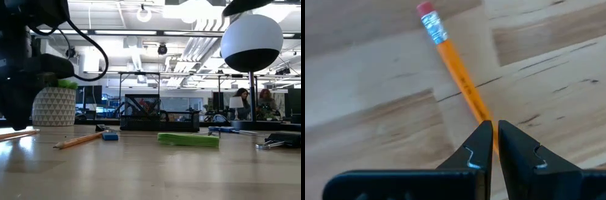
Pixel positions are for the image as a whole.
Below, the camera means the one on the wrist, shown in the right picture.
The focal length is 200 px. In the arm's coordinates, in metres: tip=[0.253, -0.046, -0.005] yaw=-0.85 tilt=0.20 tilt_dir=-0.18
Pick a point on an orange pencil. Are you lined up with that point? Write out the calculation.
Orange pencil: at (454, 66)
Spot straight below the gripper: (493, 121)
Gap right in the image ≈ -0.023 m
Gap up in the image ≈ 0.035 m
Image right, in the arm's axes = (cos(yaw), sin(yaw)) = (cos(-0.85), sin(-0.85)) = (0.660, -0.751)
Image up, in the arm's axes = (-sin(yaw), cos(yaw)) = (0.751, 0.660)
Move = gap right * image right + gap up * image up = -0.023 * (0.660, -0.751) + 0.035 * (0.751, 0.660) = (0.011, 0.040) m
Target = tip + move = (0.253, -0.046) + (0.011, 0.040) = (0.264, -0.006) m
Distance to move = sqrt(0.011^2 + 0.040^2) = 0.041 m
Lined up (within 0.02 m)? 0.041 >= 0.02, so no
